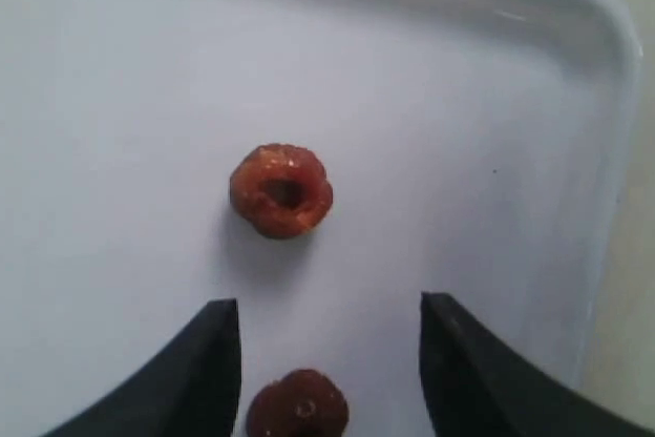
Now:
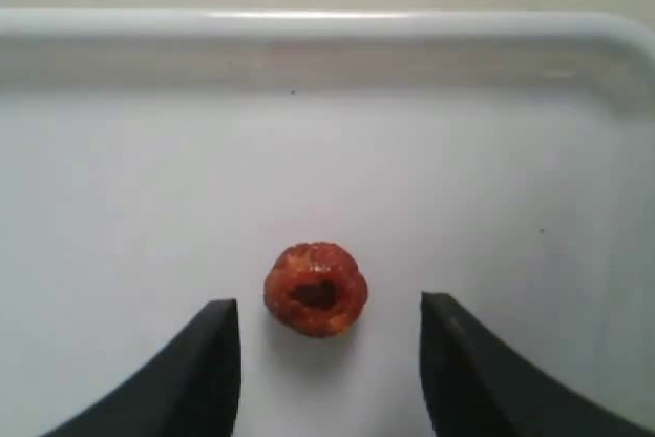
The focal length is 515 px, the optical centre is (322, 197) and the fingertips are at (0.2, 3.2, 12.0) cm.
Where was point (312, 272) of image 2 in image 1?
[285, 166]
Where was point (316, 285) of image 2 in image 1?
[287, 180]
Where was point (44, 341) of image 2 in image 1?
out of view
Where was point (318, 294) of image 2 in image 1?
[287, 190]
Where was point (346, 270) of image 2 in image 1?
[317, 171]
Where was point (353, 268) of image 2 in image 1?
[322, 171]
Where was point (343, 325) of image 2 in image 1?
[308, 224]
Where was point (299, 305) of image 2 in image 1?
[267, 198]
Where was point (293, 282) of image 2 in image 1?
[265, 173]
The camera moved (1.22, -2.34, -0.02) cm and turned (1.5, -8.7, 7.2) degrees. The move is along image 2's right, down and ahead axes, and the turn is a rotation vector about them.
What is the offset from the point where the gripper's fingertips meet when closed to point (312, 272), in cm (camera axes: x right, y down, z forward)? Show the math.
Match in image 1: (285, 166)
Lens distortion: small
Without the rotation = (285, 166) rotated by (-1.5, 8.7, -7.2) degrees = (360, 179)
Disparity in y = 179 − 272 = -93 px
Pixels from centre = 179 − 197 = -18 px
Depth = (focal length × move down − pixels from centre × move ahead) / disparity = (515 × (-2.34) − (-18) × (-0.02)) / (-93) = (-1205.1 − 0.36) / (-93) = -1205.46 / (-93) = 13.0 cm
Right of the camera = (x − centre x) × depth / focal length = (312 − 322) × 13.0 / 515 = -0.3 cm
Down from the camera = (y − centre y) × depth / focal length = (272 − 197) × 13.0 / 515 = 1.9 cm
Offset = (right, down, depth) − fingertips = (-0.3, 1.9, 13.0) − (0.2, 3.2, 12.0) = (-0.5, -1.3, 1.0) cm
Would the fingertips close on that exact spot? maybe
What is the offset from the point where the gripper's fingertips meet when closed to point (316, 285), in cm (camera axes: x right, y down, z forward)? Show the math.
Match in image 1: (287, 180)
Lens distortion: small
Without the rotation = (287, 180) rotated by (-1.5, 8.7, -7.2) degrees = (364, 193)
Disparity in y = 193 − 285 = -92 px
Pixels from centre = 193 − 197 = -4 px
Depth = (focal length × move down − pixels from centre × move ahead) / disparity = (515 × (-2.34) − (-4) × (-0.02)) / (-92) = (-1205.1 − 0.08) / (-92) = -1205.18 / (-92) = 13.1 cm
Right of the camera = (x − centre x) × depth / focal length = (316 − 322) × 13.1 / 515 = -0.2 cm
Down from the camera = (y − centre y) × depth / focal length = (285 − 197) × 13.1 / 515 = 2.2 cm
Offset = (right, down, depth) − fingertips = (-0.2, 2.2, 13.1) − (0.2, 3.2, 12.0) = (-0.4, -1.0, 1.1) cm
Would the fingertips close on that exact spot? maybe
